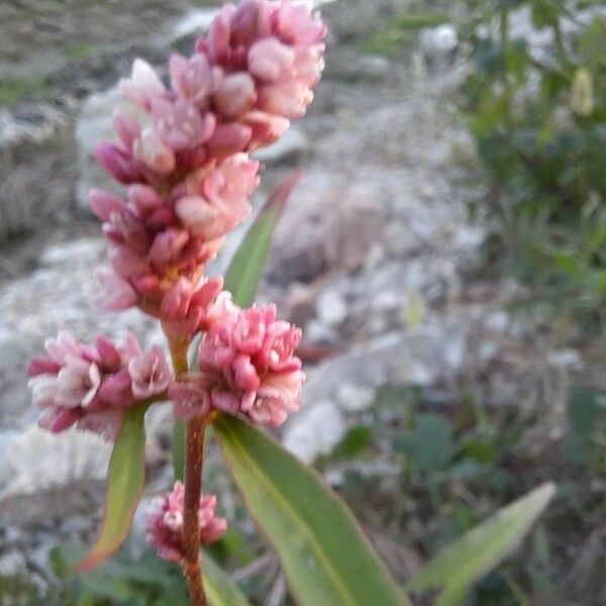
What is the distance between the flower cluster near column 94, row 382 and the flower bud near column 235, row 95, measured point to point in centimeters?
3.0cm.
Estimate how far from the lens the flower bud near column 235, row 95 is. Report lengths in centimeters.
15.1cm.
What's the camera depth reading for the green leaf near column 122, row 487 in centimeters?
15.9cm.
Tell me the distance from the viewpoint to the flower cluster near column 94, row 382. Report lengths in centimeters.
16.0cm.
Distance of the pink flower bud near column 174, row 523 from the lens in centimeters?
17.7cm.
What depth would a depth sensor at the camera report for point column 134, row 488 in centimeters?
15.9cm.
